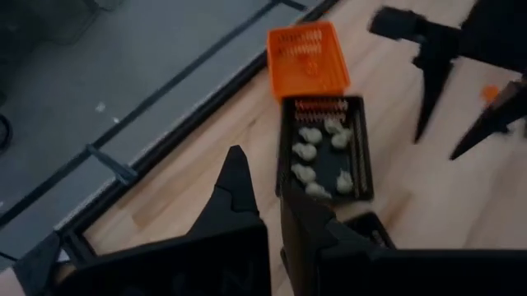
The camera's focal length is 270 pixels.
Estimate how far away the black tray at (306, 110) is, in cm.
38.6
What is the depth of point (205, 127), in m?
0.446
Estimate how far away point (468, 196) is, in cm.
34.1
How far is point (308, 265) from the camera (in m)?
0.065
